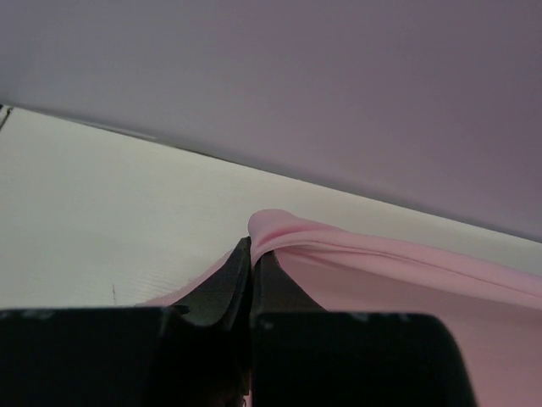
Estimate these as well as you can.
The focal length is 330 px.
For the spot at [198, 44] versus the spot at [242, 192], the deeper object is the spot at [242, 192].
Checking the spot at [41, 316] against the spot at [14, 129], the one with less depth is the spot at [41, 316].
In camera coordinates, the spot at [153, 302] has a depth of 367 mm.
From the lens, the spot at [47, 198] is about 393 mm away.
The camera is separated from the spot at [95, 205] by 400 mm.
